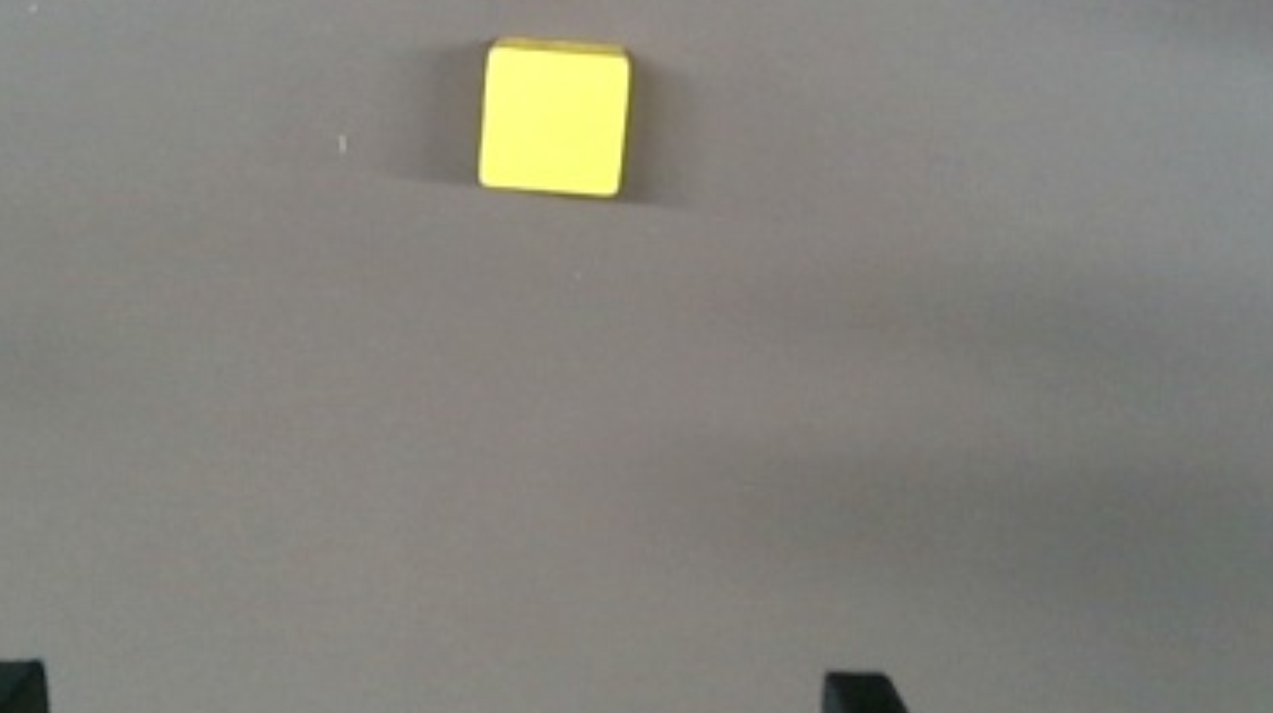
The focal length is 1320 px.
- narrower than 1 inch, the yellow block near column 551, row 103?
- no
